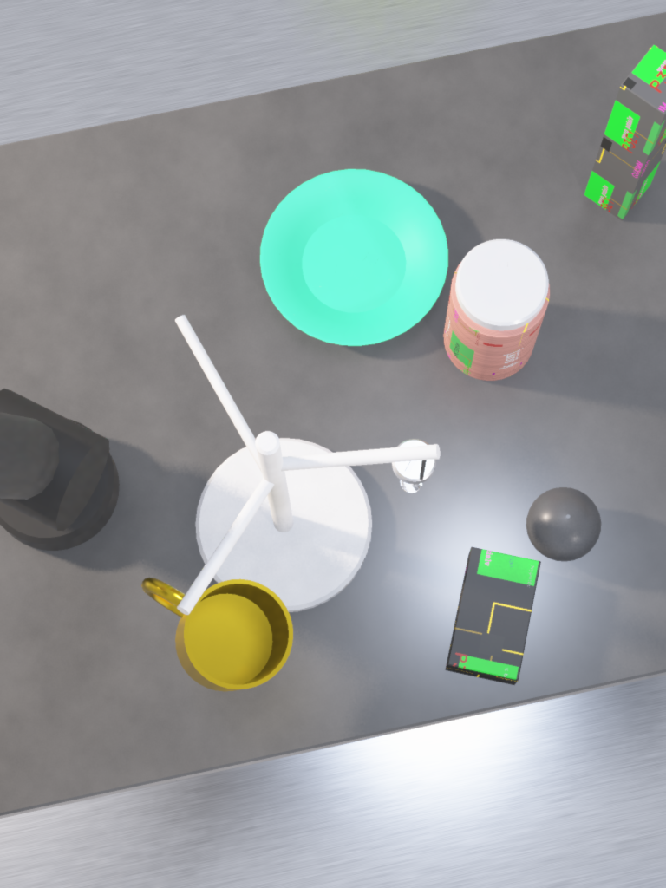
Between the jar located at (x=495, y=309) and the ball located at (x=564, y=524), how far is it? Measure in cm. Answer in JSON.
=> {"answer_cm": 17}
camera to the ball located at (x=564, y=524) distance pls
Measure in cm. Answer in JSON.
=> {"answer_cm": 125}
Distance from camera: which is greater, point (x=363, y=48) or the jar located at (x=495, y=309)? Answer in JSON.
=> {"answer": "point (x=363, y=48)"}
Distance of the box located at (x=632, y=138) from the lens? Measure in cm. Answer in JSON.
=> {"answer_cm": 124}
Estimate the camera's range to point (x=238, y=643). Measure in cm. Answer in JSON.
=> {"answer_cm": 121}
Find the distance between point (x=55, y=522) and the camera. Measure in cm. Answer in JSON.
=> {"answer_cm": 120}
